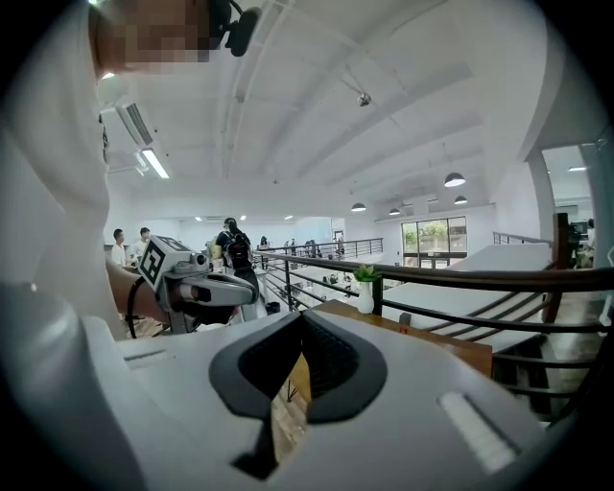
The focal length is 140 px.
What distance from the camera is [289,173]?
5123 millimetres

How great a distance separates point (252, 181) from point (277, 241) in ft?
8.815

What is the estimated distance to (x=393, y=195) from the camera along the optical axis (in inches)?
243.78

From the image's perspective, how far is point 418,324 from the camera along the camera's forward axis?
1.723 m

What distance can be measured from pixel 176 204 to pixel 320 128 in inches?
194.33

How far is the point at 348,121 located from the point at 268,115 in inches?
72.75

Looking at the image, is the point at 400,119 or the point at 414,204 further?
the point at 414,204

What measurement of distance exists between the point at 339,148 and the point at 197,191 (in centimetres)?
465.6

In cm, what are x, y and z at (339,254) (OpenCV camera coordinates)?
(179.6, 71.5, 691.1)

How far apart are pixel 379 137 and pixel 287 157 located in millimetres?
2784

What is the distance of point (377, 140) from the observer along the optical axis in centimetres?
333.8

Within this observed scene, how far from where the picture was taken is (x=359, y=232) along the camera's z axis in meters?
7.041

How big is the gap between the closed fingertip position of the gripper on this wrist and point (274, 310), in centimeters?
235.2

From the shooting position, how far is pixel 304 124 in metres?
2.687

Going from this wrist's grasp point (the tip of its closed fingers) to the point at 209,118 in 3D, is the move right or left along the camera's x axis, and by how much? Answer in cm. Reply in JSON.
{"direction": "left", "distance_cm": 181.7}

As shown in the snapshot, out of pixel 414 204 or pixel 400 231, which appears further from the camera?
pixel 400 231

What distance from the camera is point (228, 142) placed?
9.116ft

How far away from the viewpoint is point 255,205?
4.971m

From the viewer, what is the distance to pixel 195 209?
13.508 ft

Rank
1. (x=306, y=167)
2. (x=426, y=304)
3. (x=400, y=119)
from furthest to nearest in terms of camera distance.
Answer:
(x=306, y=167) > (x=400, y=119) > (x=426, y=304)

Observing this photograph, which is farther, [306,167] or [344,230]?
[344,230]

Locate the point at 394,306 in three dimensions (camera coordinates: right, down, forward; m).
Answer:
(0.594, 0.428, 0.788)

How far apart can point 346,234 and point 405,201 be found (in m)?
3.261

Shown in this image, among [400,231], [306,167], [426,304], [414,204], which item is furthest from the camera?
[400,231]

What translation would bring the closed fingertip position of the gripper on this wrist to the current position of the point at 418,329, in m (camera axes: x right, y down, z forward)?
(0.611, 0.412, 0.450)

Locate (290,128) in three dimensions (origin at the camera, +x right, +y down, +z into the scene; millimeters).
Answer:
(-282, -2618, 2872)

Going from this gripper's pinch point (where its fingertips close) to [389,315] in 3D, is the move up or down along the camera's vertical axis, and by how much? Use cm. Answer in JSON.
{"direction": "down", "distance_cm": 121.5}
